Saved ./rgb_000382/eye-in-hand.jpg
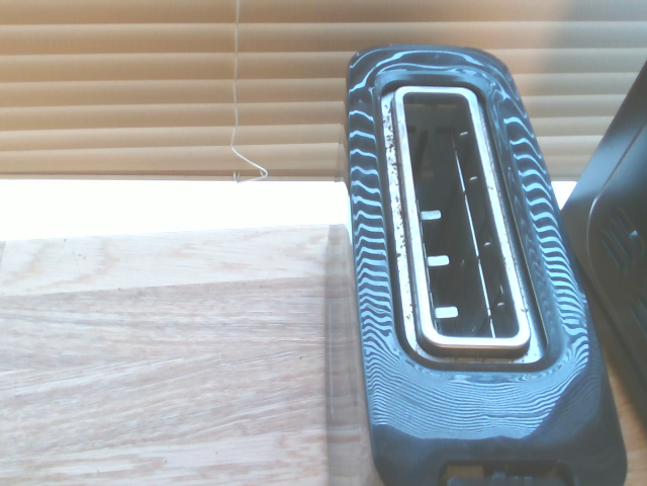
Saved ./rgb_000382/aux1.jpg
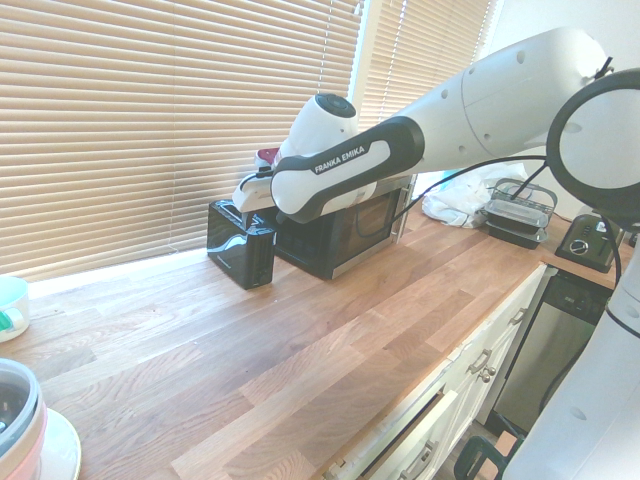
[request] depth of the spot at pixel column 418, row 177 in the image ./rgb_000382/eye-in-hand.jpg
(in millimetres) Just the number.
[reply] 300
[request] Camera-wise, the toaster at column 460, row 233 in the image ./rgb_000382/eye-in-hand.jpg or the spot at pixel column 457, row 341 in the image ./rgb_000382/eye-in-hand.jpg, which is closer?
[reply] spot at pixel column 457, row 341 in the image ./rgb_000382/eye-in-hand.jpg
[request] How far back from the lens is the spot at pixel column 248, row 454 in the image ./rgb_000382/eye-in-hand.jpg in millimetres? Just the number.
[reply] 319
